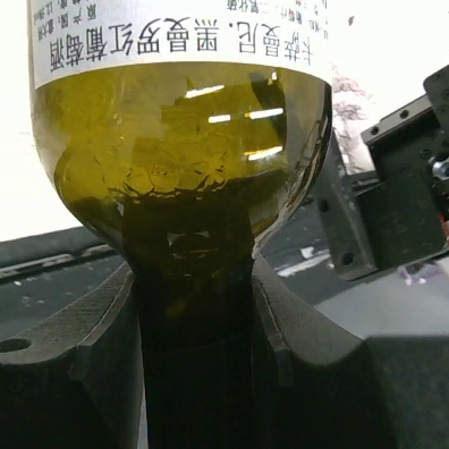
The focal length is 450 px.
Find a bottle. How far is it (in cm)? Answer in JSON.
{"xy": [181, 62], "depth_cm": 8.0}
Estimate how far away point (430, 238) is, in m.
0.230
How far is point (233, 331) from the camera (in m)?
0.111
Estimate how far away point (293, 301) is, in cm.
9.9
